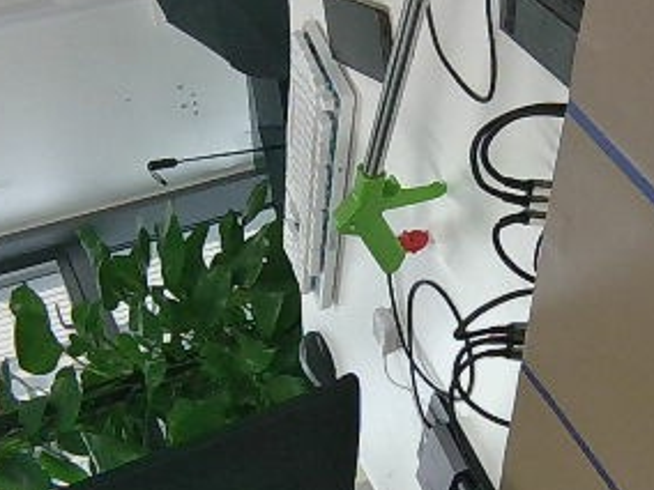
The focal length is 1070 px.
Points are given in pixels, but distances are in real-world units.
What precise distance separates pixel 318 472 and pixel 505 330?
30.1cm

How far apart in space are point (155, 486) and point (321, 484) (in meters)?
0.203

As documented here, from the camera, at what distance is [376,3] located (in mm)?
1067

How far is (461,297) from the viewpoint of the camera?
1.077m

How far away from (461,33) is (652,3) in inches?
14.99

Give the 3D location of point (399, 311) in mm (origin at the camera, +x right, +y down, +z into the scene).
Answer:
(86, 79, 1262)

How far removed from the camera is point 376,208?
100.3 centimetres

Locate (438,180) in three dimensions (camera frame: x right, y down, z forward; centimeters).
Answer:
(10.9, -6.3, 104.8)

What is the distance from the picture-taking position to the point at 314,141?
50.86 inches

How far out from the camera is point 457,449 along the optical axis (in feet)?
3.815

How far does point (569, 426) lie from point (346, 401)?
30.6 cm

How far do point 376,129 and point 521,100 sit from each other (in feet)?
0.491

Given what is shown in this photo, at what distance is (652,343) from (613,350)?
1.90 inches

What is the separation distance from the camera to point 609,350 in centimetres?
67.6

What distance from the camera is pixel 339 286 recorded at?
4.827ft

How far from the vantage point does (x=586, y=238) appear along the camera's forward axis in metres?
0.666

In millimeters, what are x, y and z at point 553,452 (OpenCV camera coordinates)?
(172, 158, 798)

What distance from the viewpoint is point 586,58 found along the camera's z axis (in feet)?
1.999
